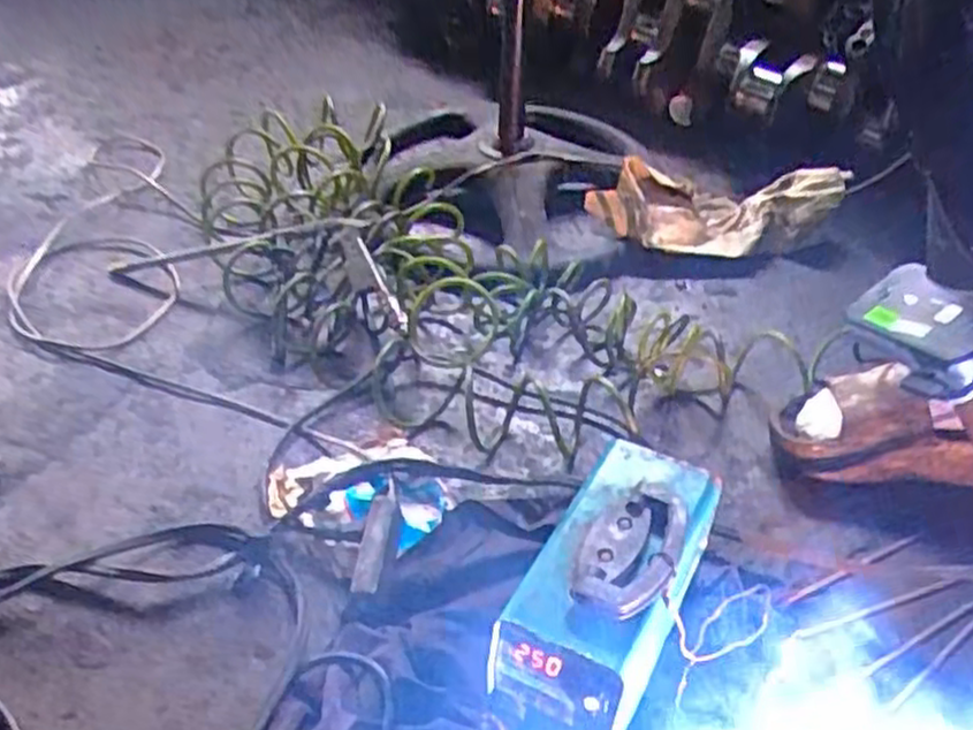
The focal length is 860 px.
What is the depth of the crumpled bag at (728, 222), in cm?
119.6
